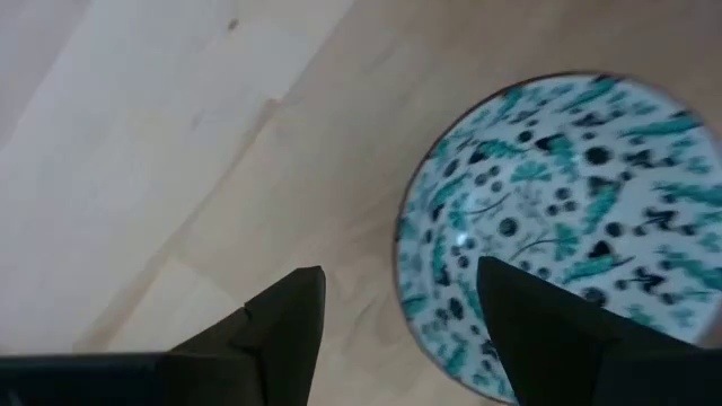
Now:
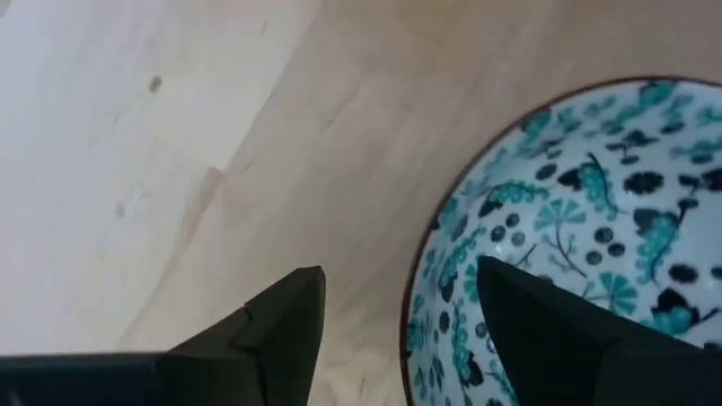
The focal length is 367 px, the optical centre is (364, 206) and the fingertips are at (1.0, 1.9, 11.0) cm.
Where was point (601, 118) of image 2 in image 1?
[564, 100]
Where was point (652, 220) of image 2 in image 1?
[600, 186]
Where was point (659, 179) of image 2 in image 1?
[609, 154]
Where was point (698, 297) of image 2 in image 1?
[622, 248]
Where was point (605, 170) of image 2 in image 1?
[570, 142]
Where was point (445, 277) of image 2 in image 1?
[434, 203]
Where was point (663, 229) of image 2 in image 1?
[608, 194]
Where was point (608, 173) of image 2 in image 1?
[572, 144]
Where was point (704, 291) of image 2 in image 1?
[627, 244]
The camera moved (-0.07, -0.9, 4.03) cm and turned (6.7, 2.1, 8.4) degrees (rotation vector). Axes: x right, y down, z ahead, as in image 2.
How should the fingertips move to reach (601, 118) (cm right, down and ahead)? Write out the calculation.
In image 1: (564, 100)
Lens distortion: small
With the camera's turn undone = (564, 100) rotated by (-6.7, -2.1, -8.4) degrees = (528, 121)
Shift in x = 528 − 601 = -73 px
Pixels from centre = 528 − 364 = 164 px
Depth = (focal length × move right − pixels from centre × move ahead) / shift = (367 × (-0.07) − 164 × 4.03) / (-73) = (-25.69 − 660.92) / (-73) = -686.61 / (-73) = 9.4 cm
Right of the camera = (x − centre x) × depth / focal length = (601 − 364) × 9.4 / 367 = 6.1 cm
Down from the camera = (y − centre y) × depth / focal length = (118 − 206) × 9.4 / 367 = -2.3 cm
Offset = (right, down, depth) − fingertips = (6.1, -2.3, 9.4) − (1.0, 1.9, 11.0) = (5.1, -4.2, -1.6) cm
Between the fingers? no
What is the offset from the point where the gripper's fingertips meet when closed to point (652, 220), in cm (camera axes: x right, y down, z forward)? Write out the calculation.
In image 1: (600, 186)
Lens distortion: small
With the camera's turn undone = (600, 186) rotated by (-6.7, -2.1, -8.4) degrees = (578, 196)
Shift in x = 578 − 652 = -74 px
Pixels from centre = 578 − 364 = 214 px
Depth = (focal length × move right − pixels from centre × move ahead) / shift = (367 × (-0.07) − 214 × 4.03) / (-74) = (-25.69 − 862.42) / (-74) = -888.11 / (-74) = 12.0 cm
Right of the camera ≈ 9.6 cm
Down from the camera ≈ 0.5 cm
Offset = (right, down, depth) − fingertips = (9.6, 0.5, 12.0) − (1.0, 1.9, 11.0) = (8.6, -1.4, 1.0) cm
Between the fingers? no
